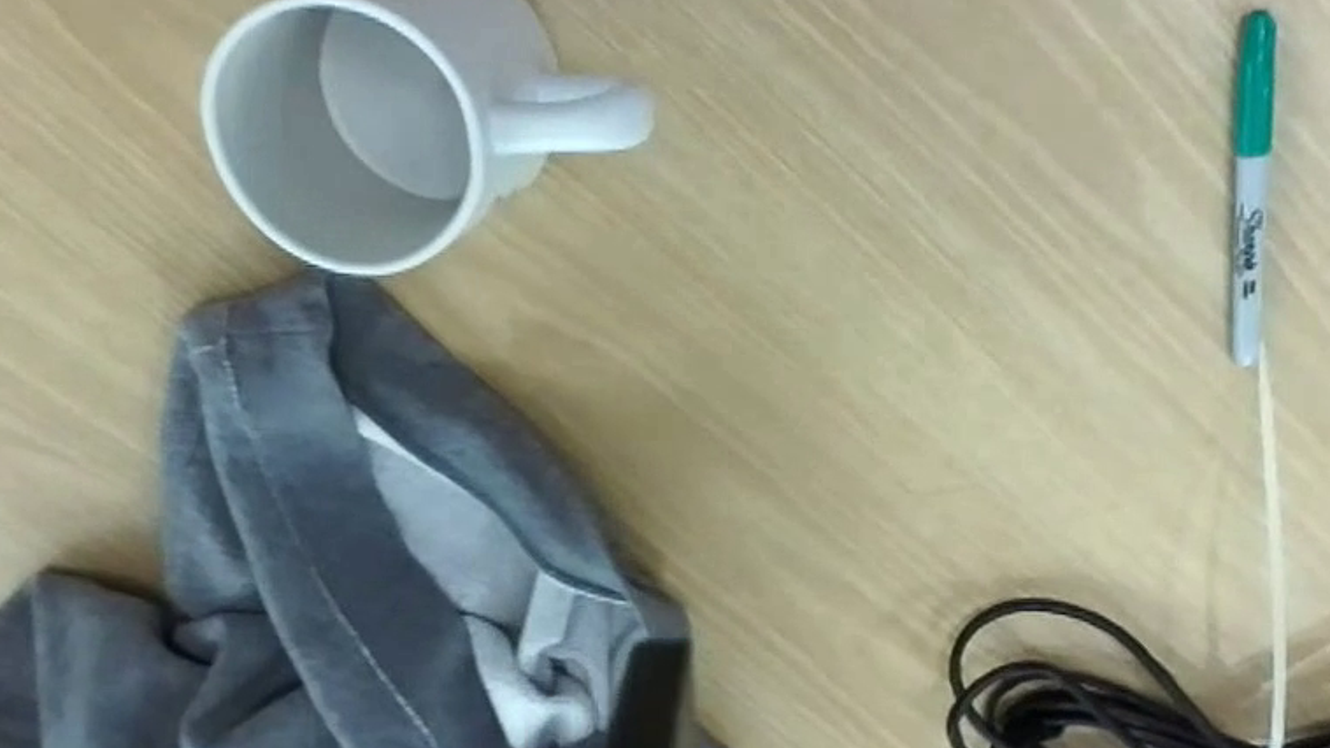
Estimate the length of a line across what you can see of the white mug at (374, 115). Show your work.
Physical span ~ 12.7 cm
Edges: (231, 195), (540, 25)
Span in the image = sqrt((540 - 231)**2 + (195 - 25)**2) = 353 px
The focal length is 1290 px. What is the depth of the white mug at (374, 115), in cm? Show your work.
Distance = focal length * physical span / span in the image = 1290 * 12.7 / 353 = 46.4 cm
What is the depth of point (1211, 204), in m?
0.504
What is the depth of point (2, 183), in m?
0.528
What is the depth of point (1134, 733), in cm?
59.5
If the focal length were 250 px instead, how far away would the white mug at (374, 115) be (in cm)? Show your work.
Distance = focal length * physical span / span in the image = 250 * 12.7 / 353 = 9.0 cm
